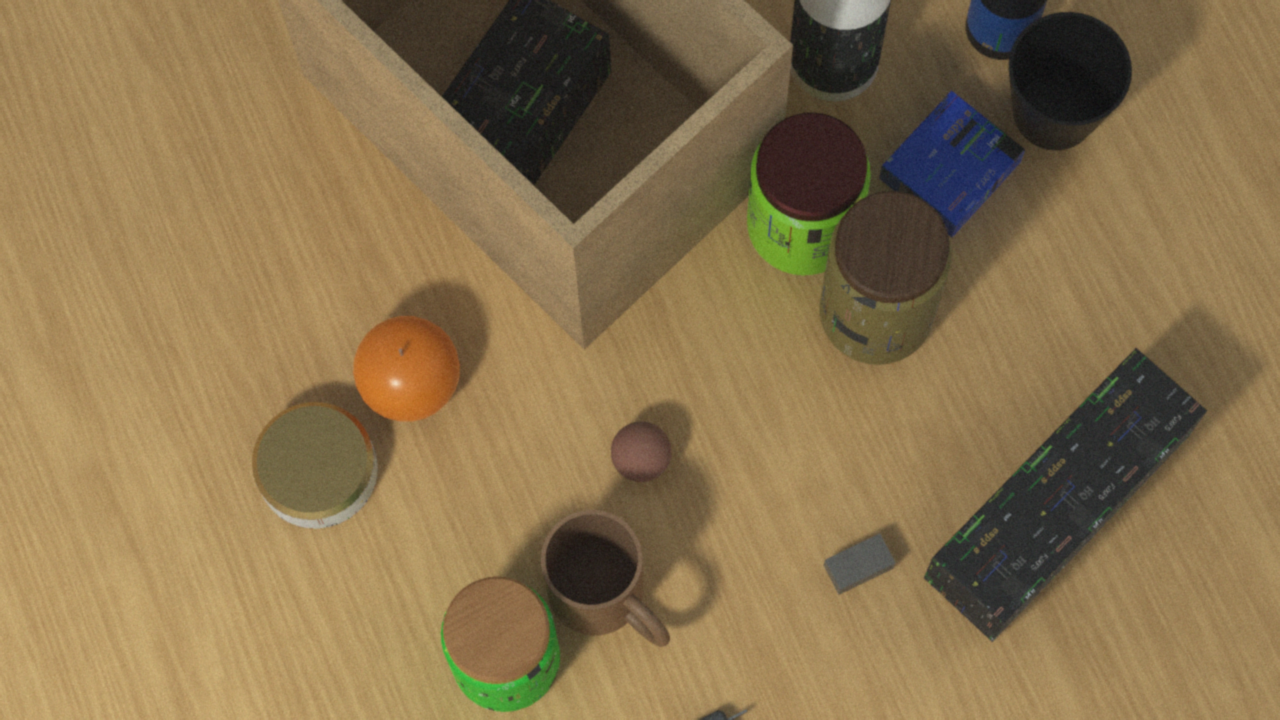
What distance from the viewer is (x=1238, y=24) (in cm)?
196.4

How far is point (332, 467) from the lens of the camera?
6.025 ft

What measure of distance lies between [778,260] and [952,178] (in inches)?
5.52

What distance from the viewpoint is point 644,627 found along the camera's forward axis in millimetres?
1808

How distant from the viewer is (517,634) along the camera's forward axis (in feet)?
5.651

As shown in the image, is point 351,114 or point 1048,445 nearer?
point 1048,445

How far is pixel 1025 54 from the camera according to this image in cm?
190.3

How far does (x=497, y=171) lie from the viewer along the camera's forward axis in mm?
1701

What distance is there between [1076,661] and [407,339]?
20.25 inches

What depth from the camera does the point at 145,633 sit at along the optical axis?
1839 millimetres

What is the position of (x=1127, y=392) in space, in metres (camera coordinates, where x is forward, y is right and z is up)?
(1.812, 0.335, -0.022)

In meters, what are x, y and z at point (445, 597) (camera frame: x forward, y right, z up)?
(1.844, -0.136, -0.166)

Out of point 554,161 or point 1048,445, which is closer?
point 1048,445

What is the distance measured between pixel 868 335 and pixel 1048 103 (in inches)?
10.00

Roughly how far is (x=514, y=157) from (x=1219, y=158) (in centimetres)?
51.8

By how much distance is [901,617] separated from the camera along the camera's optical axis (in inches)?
72.29

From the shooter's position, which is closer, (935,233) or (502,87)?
(935,233)
